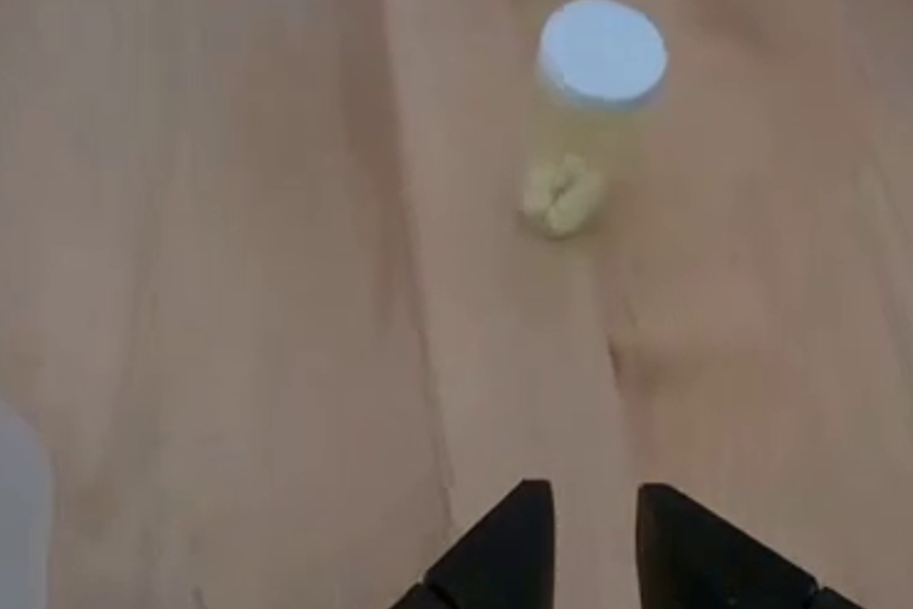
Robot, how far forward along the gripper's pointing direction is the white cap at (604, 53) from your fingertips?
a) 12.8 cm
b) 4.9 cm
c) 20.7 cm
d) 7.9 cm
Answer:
d
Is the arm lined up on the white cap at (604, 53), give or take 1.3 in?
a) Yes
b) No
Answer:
b
